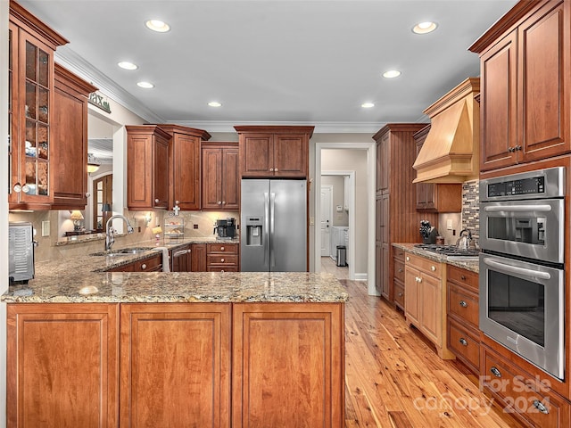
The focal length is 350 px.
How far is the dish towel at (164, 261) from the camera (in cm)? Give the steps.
Endpoints: (161, 246), (168, 272)
True span ~ 29.2 cm
Apparent span = sqrt((168 - 161)**2 + (272 - 246)**2) = 27 px
Depth = focal length * true span / apparent span = 350 * 29.2 / 27 = 378.5 cm
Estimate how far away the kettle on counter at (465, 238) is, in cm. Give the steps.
Endpoints: (466, 228), (466, 250)
True span ~ 22.4 cm
Apparent span = 250 - 228 = 22 px
Depth = focal length * true span / apparent span = 350 * 22.4 / 22 = 356.4 cm
